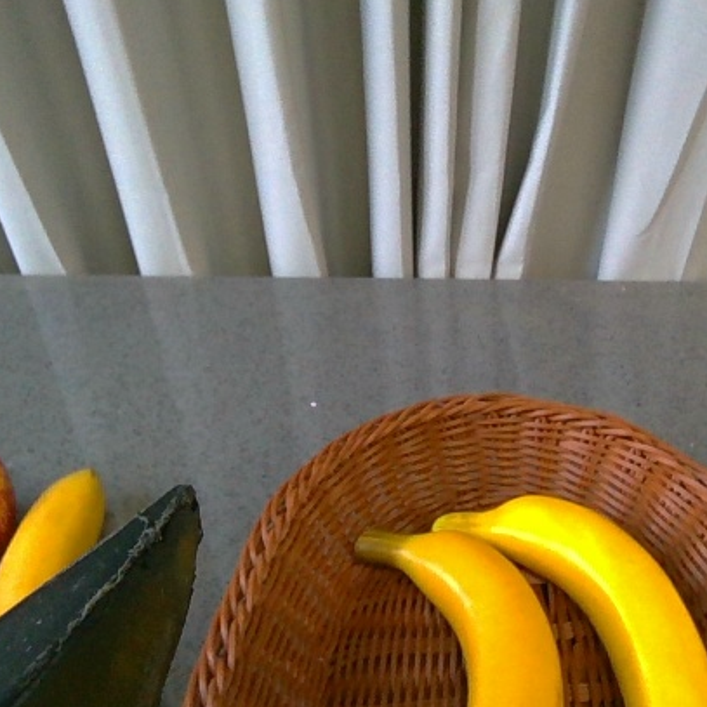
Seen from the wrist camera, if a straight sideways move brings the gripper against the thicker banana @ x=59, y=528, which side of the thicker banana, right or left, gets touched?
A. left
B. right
B. right

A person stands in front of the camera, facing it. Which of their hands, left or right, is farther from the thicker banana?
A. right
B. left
B. left

